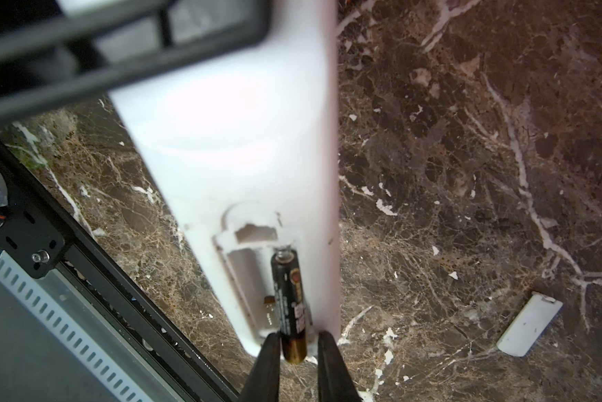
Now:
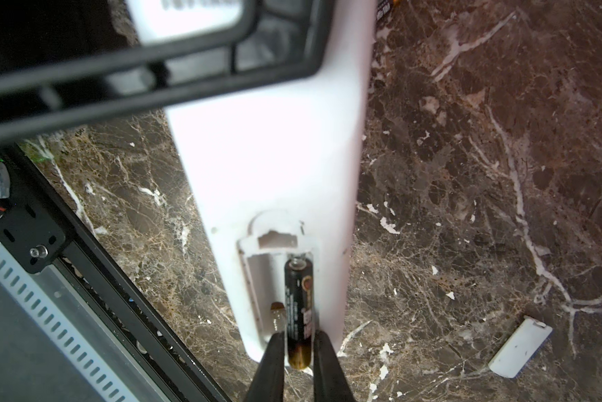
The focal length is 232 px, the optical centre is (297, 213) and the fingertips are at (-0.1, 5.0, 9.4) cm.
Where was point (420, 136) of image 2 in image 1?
[412, 111]
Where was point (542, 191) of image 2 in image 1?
[546, 159]
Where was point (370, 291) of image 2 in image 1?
[370, 275]
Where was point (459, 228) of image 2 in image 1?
[459, 205]
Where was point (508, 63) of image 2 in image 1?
[503, 25]
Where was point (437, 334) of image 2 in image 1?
[442, 316]
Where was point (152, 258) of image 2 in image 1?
[151, 256]
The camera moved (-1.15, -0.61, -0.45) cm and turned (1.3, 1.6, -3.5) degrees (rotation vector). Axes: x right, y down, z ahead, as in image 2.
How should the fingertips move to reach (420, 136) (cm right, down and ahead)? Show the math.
Same point in image 1: (412, 111)
Lens distortion: small
Corrected for the turn = (412, 111) rotated by (-1.3, -1.6, 3.5) degrees = (409, 125)
Shift in x = 409 - 420 = -11 px
Pixels from centre = 409 - 297 = 112 px
Depth = (focal length * move right - pixels from centre * move ahead) / shift = (232 * (-1.15) - 112 * (-0.45)) / (-11) = (-266.8 - (-50.4)) / (-11) = -216.4 / (-11) = 19.7 cm
Right of the camera ~ 10.5 cm
Down from the camera ~ -6.1 cm
Offset = (right, down, depth) - fingertips = (10.5, -6.1, 19.7) - (-0.1, 5.0, 9.4) = (10.6, -11.1, 10.3) cm
Is that point where the fingertips would close? no
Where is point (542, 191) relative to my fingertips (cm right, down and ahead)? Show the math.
Same point in image 1: (546, 159)
Lens distortion: small, but non-square pixels can throw off triangulation
Depth ~ 19.7 cm
Right of the camera ~ 21.0 cm
Down from the camera ~ -1.8 cm
Offset = (right, down, depth) - fingertips = (21.0, -1.8, 19.7) - (-0.1, 5.0, 9.4) = (21.1, -6.8, 10.3) cm
Is that point where the fingertips would close? no
